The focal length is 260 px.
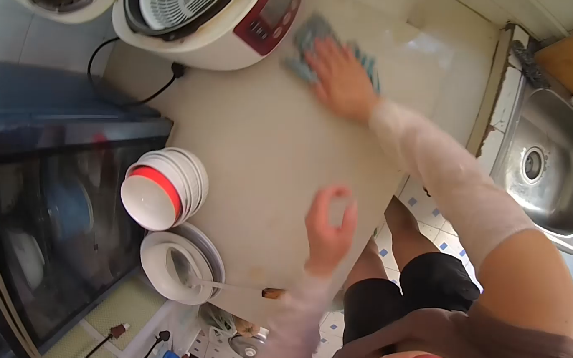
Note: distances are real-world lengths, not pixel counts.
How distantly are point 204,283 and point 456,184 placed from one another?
1.747ft

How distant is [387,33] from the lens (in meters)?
0.421

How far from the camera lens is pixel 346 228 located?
349 mm

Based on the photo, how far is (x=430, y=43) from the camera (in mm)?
406

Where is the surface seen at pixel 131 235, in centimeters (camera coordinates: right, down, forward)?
(-38.5, 14.7, 53.9)

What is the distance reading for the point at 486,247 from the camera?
19.6 centimetres

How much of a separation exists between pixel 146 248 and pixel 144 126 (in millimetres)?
297

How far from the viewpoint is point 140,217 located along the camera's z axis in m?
0.423

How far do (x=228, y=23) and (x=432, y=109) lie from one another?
16.06 inches

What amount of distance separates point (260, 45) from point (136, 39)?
20.2 centimetres

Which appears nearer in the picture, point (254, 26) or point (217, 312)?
point (254, 26)

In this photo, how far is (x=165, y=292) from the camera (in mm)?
533

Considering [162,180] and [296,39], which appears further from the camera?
[296,39]

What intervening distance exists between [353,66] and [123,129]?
414 mm

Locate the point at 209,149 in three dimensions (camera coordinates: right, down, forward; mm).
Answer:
(-163, -60, 527)

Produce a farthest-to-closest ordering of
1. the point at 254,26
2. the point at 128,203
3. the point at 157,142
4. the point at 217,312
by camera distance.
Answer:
1. the point at 217,312
2. the point at 157,142
3. the point at 128,203
4. the point at 254,26

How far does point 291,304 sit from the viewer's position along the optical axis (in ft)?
1.229

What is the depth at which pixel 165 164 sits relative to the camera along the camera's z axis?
1.345ft

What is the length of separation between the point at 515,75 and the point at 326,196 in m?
0.470

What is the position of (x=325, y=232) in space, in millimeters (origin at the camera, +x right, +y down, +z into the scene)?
(52, 75, 347)

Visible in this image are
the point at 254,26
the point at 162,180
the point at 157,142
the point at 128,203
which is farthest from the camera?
the point at 157,142

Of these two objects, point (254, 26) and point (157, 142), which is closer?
point (254, 26)

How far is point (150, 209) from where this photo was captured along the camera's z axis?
40.7cm
